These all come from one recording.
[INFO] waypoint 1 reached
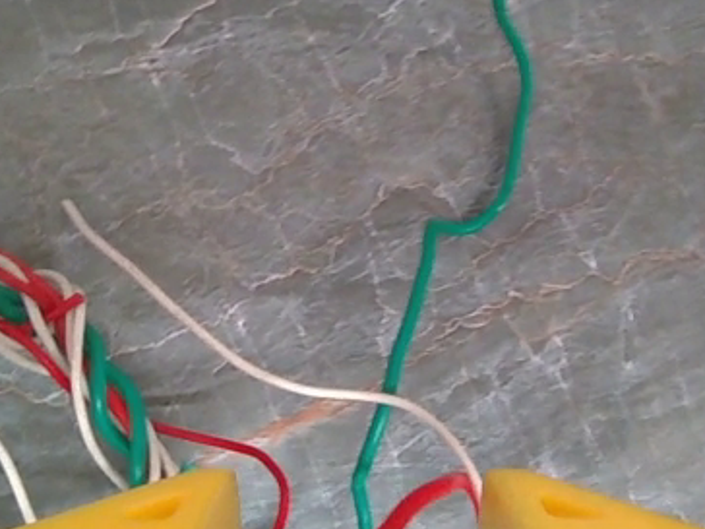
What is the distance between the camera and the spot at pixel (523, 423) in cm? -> 19.7
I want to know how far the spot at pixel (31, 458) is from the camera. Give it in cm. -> 15.2
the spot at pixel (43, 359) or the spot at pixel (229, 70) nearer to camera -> spot at pixel (43, 359)
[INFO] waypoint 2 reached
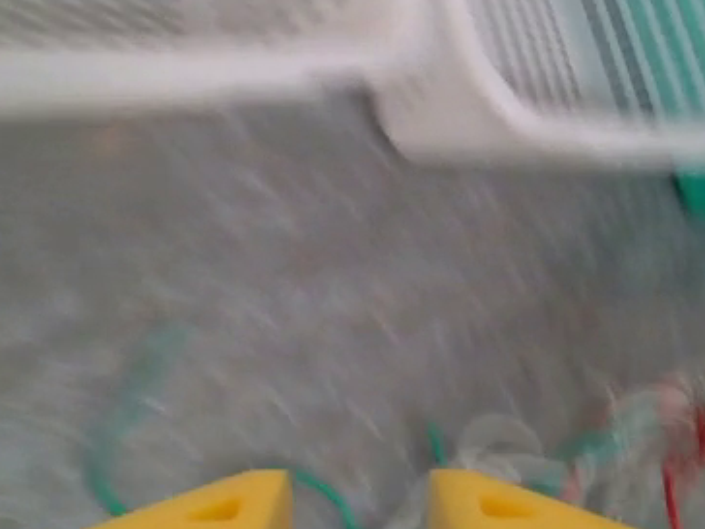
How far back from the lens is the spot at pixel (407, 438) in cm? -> 35.0
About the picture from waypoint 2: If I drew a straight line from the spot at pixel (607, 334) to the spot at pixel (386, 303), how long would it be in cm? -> 16.1
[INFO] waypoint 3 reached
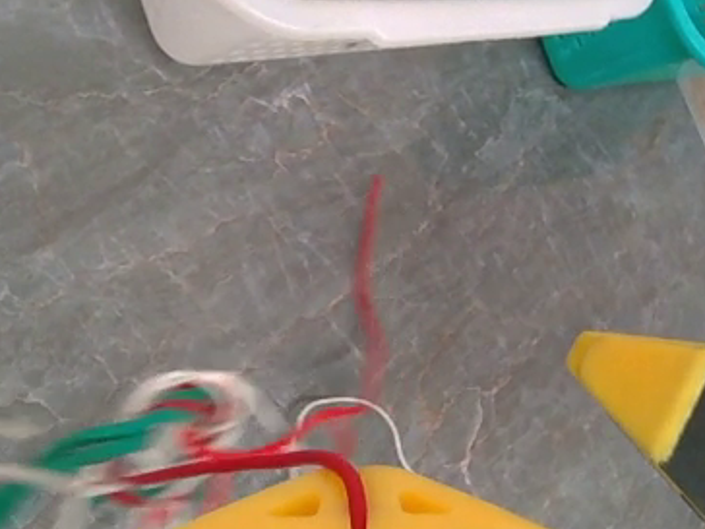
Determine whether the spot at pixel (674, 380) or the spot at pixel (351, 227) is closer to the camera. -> spot at pixel (674, 380)
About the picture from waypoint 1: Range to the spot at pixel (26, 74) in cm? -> 14.6
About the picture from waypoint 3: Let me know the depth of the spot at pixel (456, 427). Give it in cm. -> 36.2
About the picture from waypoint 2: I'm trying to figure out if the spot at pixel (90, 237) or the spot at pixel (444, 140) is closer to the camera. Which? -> spot at pixel (90, 237)
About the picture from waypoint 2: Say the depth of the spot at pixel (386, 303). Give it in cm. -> 36.6
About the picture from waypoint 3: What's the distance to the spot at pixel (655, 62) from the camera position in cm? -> 42.0
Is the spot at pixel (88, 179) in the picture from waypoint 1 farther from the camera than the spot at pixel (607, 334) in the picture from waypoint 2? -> nope
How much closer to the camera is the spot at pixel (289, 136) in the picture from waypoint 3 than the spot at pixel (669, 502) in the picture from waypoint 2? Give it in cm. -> 8.8
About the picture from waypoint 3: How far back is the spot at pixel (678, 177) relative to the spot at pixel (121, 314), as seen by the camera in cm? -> 25.1
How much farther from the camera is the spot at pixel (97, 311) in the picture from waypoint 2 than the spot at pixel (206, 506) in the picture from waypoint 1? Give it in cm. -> 20.7
